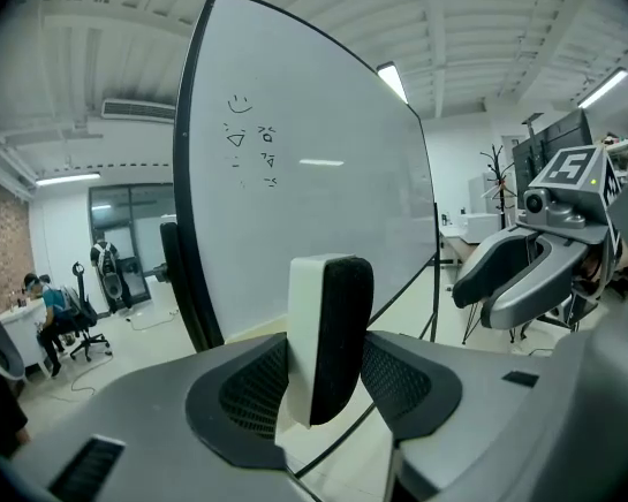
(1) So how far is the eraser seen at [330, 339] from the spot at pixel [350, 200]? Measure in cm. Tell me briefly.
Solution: Straight-line distance, the eraser seen at [330, 339] to the spot at pixel [350, 200]: 34.0 cm.
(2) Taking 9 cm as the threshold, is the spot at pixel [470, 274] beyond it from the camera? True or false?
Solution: True
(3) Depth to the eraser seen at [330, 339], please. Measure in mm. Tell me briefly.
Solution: The eraser seen at [330, 339] sits 93 mm from the camera.
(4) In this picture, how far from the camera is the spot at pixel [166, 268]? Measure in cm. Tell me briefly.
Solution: From the lens, the spot at pixel [166, 268] is about 16.9 cm away.
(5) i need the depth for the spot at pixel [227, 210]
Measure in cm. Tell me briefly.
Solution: The distance between the lens and the spot at pixel [227, 210] is 21.9 cm.
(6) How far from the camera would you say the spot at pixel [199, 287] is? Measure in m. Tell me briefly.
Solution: The estimated depth of the spot at pixel [199, 287] from the camera is 0.198 m.
